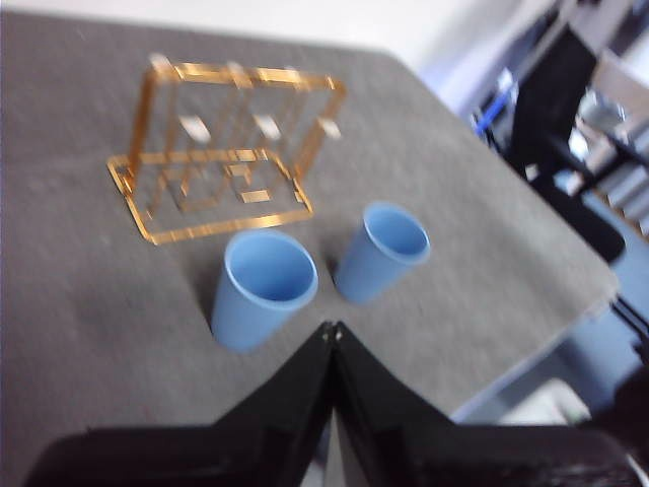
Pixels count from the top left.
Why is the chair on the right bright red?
The chair on the right is black, not red.

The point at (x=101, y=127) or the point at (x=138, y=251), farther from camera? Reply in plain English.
Of the pair the point at (x=101, y=127) and the point at (x=138, y=251), the one farther out is the point at (x=101, y=127).

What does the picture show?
A gripper is held over a grey table with two cups and a gold-coloured wire rack on it, with a black office chair to the right.

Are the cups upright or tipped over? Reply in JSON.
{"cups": "upright"}

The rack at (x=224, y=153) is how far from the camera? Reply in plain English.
By my estimate, the rack at (x=224, y=153) is 635 millimeters from the camera.

